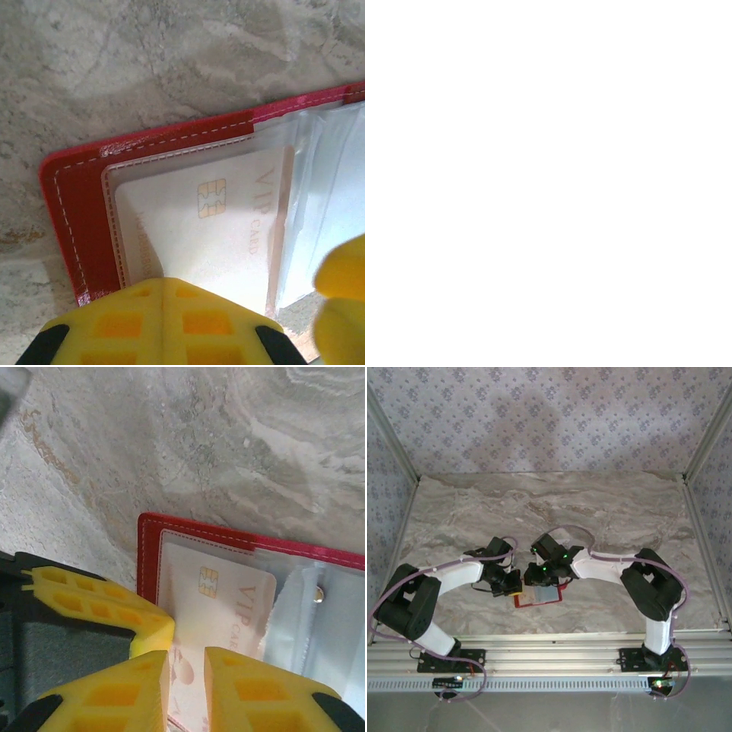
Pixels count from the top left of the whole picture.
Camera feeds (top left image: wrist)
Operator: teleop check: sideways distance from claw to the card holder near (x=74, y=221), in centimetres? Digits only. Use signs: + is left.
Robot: 2.2
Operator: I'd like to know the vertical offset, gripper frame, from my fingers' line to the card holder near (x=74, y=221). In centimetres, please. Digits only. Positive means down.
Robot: -3.1
